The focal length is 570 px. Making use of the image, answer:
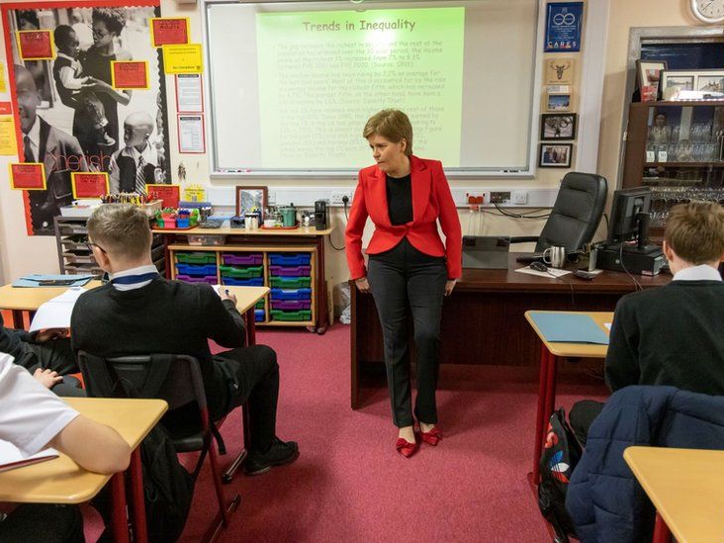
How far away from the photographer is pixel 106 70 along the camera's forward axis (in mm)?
4189

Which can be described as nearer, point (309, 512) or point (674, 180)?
point (309, 512)

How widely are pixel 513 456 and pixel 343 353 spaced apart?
1.44 metres

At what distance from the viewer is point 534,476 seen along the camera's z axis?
231 centimetres

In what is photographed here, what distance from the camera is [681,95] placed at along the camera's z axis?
3760 millimetres

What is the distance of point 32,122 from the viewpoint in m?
4.30

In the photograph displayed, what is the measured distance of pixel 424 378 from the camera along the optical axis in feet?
8.49

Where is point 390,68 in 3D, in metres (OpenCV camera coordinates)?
(0.20, -1.45, 4.06)

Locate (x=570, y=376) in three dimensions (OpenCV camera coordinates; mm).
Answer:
(1201, 606, 3325)

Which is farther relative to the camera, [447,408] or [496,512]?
[447,408]

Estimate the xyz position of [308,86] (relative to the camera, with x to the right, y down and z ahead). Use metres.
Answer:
(-0.40, -1.35, 4.12)

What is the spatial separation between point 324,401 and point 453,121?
7.43 feet

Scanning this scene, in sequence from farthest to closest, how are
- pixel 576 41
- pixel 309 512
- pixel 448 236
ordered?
1. pixel 576 41
2. pixel 448 236
3. pixel 309 512

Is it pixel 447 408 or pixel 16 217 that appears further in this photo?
pixel 16 217

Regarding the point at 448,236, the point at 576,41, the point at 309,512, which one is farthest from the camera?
the point at 576,41

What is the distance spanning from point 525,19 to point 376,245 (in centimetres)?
235

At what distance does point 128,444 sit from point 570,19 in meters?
3.90

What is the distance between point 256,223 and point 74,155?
1.59m

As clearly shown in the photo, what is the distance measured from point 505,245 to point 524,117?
161 centimetres

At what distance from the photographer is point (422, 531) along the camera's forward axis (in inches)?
79.5

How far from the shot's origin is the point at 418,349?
2558 mm

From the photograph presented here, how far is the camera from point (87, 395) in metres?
1.74

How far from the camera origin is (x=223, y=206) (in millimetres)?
4373
